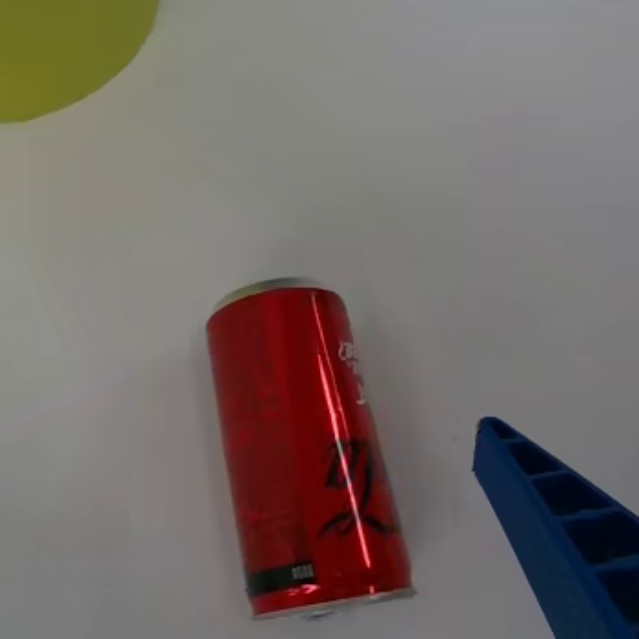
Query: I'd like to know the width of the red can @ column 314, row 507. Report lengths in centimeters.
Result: 4.9
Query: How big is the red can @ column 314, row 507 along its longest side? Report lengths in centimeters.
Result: 10.4
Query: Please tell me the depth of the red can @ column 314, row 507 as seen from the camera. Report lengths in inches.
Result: 8.5
